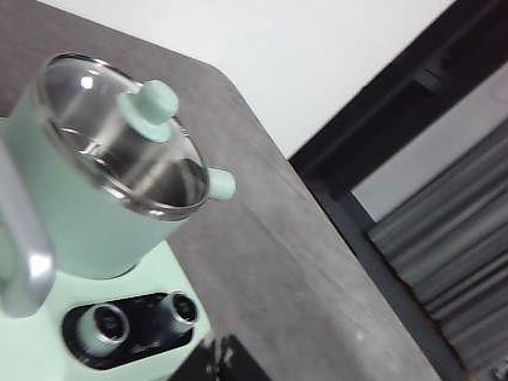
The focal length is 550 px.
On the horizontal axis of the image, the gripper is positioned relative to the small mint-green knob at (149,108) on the right.
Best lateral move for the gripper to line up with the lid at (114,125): left.
